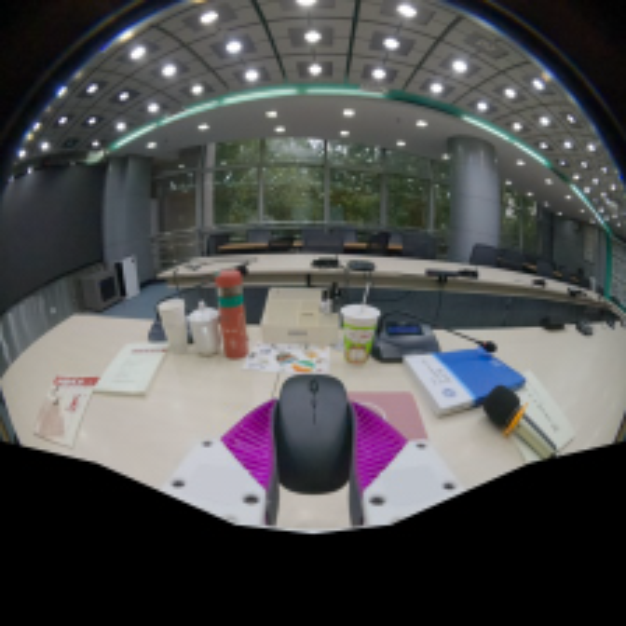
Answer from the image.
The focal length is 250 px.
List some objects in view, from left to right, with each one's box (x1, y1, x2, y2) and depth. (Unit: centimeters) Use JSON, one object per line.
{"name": "white notebook", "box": [95, 344, 168, 394], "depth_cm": 51.1}
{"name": "white paper cup", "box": [156, 299, 187, 355], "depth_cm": 57.8}
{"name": "white lidded mug", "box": [187, 302, 221, 355], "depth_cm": 57.7}
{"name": "red bottle", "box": [215, 271, 249, 358], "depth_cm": 55.3}
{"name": "colorful sticker sheet", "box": [243, 344, 330, 374], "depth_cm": 62.0}
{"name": "beige box", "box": [260, 288, 338, 347], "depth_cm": 72.9}
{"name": "white paper cup", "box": [341, 305, 380, 363], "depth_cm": 53.5}
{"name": "blue and white book", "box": [405, 349, 525, 414], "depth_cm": 46.6}

